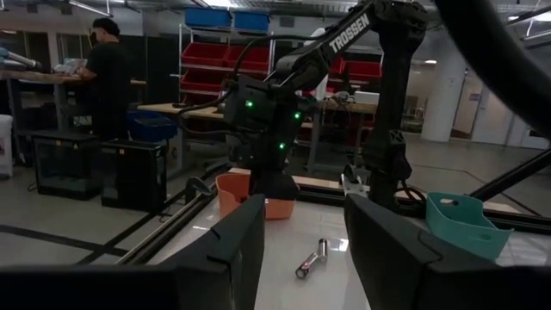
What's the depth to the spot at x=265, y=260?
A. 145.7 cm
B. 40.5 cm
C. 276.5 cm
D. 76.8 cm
B. 40.5 cm

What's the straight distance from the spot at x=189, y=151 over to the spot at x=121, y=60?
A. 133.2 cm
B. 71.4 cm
A. 133.2 cm

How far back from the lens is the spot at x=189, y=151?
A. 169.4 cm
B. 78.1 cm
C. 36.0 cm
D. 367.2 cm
D. 367.2 cm

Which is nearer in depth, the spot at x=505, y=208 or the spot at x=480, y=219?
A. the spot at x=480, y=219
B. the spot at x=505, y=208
A. the spot at x=480, y=219

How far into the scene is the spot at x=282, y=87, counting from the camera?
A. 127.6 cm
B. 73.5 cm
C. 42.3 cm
C. 42.3 cm

